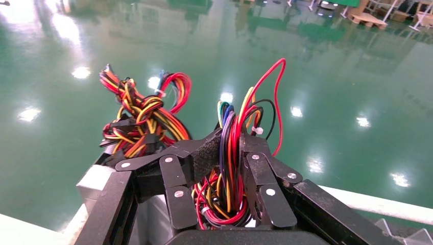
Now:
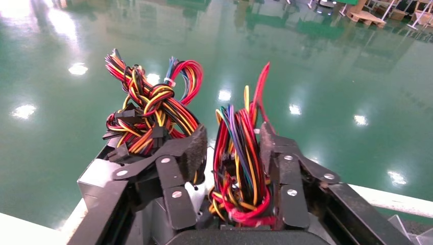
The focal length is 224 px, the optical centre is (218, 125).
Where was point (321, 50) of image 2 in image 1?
[322, 52]
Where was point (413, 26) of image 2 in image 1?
[415, 28]
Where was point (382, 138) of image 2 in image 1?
[383, 141]
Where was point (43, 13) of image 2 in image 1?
[47, 18]
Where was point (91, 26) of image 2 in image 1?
[94, 31]
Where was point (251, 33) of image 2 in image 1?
[252, 36]
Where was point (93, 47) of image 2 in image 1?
[95, 52]
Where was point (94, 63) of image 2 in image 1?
[97, 67]
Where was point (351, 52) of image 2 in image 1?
[352, 55]
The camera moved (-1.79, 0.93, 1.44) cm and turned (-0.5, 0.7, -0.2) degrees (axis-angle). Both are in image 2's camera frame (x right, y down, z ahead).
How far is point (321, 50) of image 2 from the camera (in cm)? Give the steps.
Same point in image 1: (322, 52)
Lens distortion: small
Without the rotation = (322, 52) rotated by (0.5, -0.7, 0.2) degrees = (319, 51)
Disparity in x = 319 - 321 = -2 px, too small to triangulate
Depth by eye ≈ 285.9 cm
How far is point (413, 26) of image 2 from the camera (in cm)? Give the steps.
Same point in image 1: (415, 28)
Lens distortion: small
Without the rotation = (415, 28) rotated by (0.5, -0.7, 0.2) degrees = (411, 27)
Disparity in x = 411 - 413 = -2 px, too small to triangulate
Depth by eye ≈ 404.3 cm
